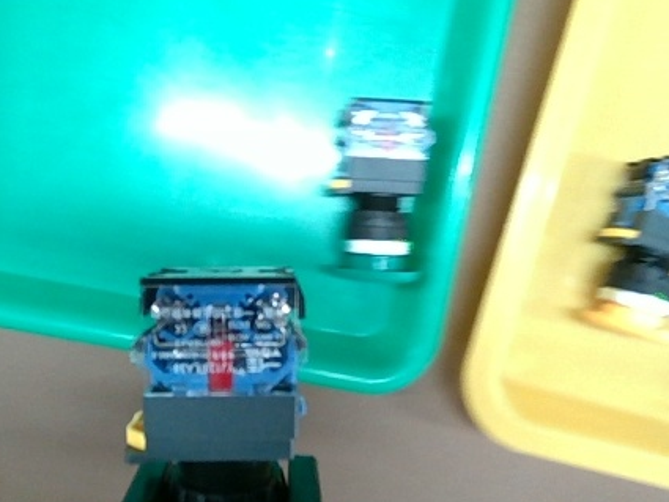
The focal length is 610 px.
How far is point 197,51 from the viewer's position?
278mm

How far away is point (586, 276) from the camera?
0.306m

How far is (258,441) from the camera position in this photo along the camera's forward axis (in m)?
0.124

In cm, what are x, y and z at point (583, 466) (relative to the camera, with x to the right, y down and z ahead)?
(12.5, 10.9, 31.6)

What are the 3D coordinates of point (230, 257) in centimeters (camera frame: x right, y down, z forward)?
(-5.0, 0.3, 28.7)

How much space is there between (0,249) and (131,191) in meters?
0.069

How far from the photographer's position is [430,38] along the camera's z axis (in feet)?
0.944

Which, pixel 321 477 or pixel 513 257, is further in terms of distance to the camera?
pixel 321 477

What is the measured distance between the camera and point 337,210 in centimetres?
29.1

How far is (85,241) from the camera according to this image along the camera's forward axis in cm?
27.9

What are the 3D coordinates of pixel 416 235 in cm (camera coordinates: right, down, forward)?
(3.7, -0.7, 28.7)

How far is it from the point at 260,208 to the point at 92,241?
8.2 centimetres

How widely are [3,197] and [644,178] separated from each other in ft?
0.963

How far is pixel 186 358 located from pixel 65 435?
0.681 feet

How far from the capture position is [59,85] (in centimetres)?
27.2

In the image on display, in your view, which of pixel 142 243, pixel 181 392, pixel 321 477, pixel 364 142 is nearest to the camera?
pixel 181 392

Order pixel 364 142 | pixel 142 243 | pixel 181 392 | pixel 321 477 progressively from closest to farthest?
pixel 181 392 < pixel 364 142 < pixel 142 243 < pixel 321 477

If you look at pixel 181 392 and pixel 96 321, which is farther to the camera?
pixel 96 321

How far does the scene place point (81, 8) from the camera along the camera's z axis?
270 mm

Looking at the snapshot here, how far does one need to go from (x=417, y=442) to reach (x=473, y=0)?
8.22 inches

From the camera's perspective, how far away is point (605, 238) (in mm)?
295

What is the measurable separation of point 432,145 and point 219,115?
9.9cm

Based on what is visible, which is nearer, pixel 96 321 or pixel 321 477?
pixel 96 321
